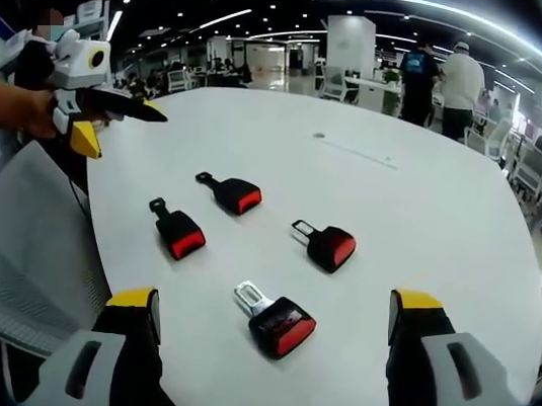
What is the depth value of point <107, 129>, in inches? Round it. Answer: 37 in.
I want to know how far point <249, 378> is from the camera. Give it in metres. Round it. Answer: 0.15 m.
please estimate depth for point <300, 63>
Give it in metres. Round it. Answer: 5.26 m.
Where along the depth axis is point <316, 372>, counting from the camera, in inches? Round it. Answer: 6 in.
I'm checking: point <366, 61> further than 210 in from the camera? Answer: No.
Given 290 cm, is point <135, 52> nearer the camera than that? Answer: No.
